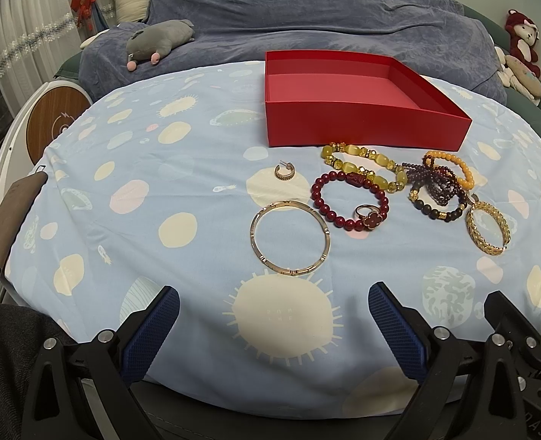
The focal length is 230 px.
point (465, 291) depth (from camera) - 12.2 centimeters
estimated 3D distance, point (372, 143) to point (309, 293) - 17.1 centimeters
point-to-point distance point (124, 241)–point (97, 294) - 5.1 centimeters
